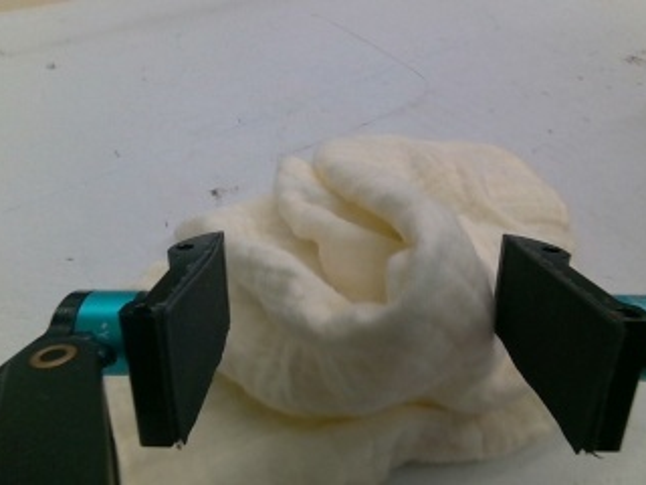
camera depth of the surface at (630, 31) (mm):
385
depth to the surface at (93, 235) (mm):
178
the surface at (122, 211) vs the surface at (493, 366) depth delta (mm):
83
farther object (the surface at (356, 75) | the surface at (229, 370)):
surface at (356, 75)
depth reading for the surface at (192, 47) (mm):
294
